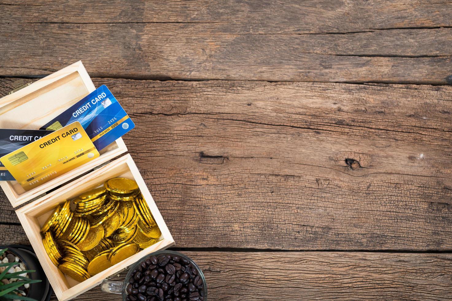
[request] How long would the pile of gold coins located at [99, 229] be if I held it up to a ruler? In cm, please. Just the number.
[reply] 13.1
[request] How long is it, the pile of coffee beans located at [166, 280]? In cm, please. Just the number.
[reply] 8.0
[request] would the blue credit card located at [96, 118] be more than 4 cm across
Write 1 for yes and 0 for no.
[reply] 1
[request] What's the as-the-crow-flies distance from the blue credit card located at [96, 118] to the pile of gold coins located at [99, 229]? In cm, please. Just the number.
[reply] 13.5
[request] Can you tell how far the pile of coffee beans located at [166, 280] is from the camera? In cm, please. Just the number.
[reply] 44.7
